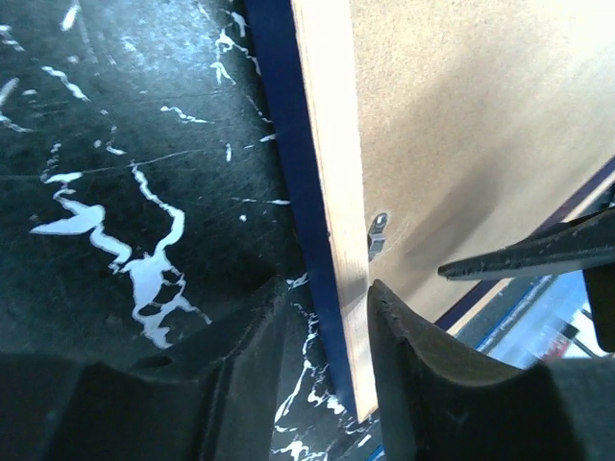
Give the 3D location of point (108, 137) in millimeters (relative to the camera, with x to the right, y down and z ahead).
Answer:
(-42, -19, 89)

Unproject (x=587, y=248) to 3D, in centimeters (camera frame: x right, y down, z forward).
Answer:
(9.8, 0.6, 13.9)

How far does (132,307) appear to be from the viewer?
4.56 inches

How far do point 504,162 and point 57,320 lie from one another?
0.632 feet

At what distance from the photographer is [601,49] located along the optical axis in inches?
8.19

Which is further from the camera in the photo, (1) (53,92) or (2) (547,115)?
(2) (547,115)

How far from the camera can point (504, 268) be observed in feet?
0.49

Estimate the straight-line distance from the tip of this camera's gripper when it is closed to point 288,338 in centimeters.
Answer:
3.8

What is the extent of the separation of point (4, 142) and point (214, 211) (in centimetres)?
5.0

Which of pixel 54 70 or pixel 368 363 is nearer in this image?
pixel 54 70

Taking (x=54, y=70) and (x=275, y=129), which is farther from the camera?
(x=275, y=129)

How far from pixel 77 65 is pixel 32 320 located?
0.06m

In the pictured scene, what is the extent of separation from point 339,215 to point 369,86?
3.8cm

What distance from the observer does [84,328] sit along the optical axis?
0.360 ft

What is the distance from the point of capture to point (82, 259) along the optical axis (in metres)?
0.10

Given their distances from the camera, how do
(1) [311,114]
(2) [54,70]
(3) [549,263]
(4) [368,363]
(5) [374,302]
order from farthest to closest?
(4) [368,363] > (3) [549,263] > (5) [374,302] > (1) [311,114] > (2) [54,70]

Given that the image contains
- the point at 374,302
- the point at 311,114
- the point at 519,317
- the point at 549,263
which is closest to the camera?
the point at 311,114

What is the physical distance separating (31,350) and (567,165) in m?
0.30

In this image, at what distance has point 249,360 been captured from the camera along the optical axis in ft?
0.28

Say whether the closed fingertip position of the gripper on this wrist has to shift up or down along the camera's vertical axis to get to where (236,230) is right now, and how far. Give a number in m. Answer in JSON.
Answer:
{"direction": "up", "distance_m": 0.019}

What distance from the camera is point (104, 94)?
85 mm

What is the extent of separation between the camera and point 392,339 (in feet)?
0.29

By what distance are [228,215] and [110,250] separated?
0.03 meters

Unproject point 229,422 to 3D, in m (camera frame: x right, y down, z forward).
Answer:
(-0.013, 0.032, 0.070)

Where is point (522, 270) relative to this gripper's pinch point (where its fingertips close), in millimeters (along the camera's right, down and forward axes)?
(74, -4, 0)

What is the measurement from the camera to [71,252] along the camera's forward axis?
0.319 feet

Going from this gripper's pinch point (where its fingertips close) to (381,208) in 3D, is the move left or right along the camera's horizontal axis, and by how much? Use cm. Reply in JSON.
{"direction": "right", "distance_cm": 2.1}
